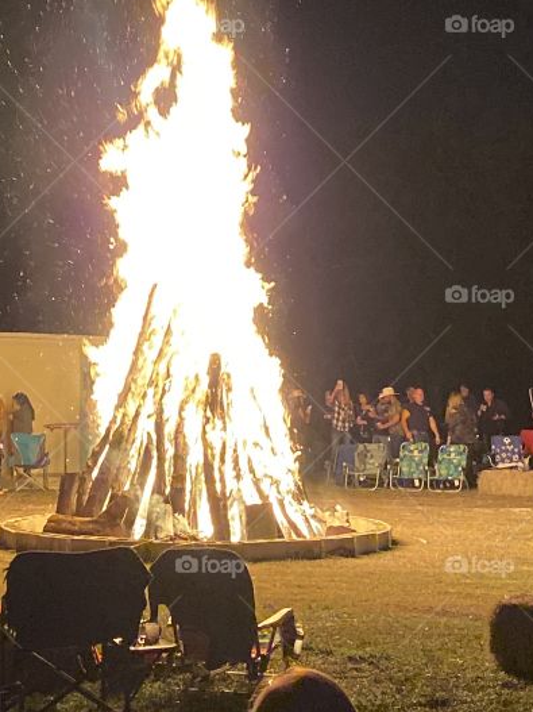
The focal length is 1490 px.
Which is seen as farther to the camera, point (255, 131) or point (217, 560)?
point (255, 131)

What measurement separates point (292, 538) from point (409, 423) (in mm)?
10473

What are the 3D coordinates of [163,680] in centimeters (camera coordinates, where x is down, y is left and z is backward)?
(199, 64, -942)

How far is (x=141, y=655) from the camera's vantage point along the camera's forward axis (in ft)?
26.1

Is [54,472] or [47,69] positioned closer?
[54,472]

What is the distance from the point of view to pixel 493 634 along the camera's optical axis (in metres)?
9.41

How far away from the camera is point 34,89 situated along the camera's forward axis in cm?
3837

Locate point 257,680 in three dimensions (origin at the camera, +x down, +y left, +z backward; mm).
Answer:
(1942, 64, -9248)

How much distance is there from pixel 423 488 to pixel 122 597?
1811 centimetres

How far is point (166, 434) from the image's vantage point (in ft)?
55.1

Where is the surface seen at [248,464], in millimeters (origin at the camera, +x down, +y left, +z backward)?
(1177, 199, -16650)

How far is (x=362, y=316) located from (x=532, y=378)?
512cm

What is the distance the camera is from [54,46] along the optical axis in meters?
37.3

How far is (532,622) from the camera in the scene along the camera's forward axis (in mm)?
9195

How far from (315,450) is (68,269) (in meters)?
15.4

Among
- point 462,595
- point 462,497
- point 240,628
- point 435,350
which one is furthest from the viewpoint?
point 435,350

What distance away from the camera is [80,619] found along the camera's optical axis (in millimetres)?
7834

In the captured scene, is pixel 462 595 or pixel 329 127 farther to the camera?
pixel 329 127

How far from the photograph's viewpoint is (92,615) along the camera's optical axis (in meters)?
7.84

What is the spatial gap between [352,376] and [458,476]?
1267cm

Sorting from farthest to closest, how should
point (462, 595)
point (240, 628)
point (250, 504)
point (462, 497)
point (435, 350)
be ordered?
1. point (435, 350)
2. point (462, 497)
3. point (250, 504)
4. point (462, 595)
5. point (240, 628)

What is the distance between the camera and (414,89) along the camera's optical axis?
3917 cm

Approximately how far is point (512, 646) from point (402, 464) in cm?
1647
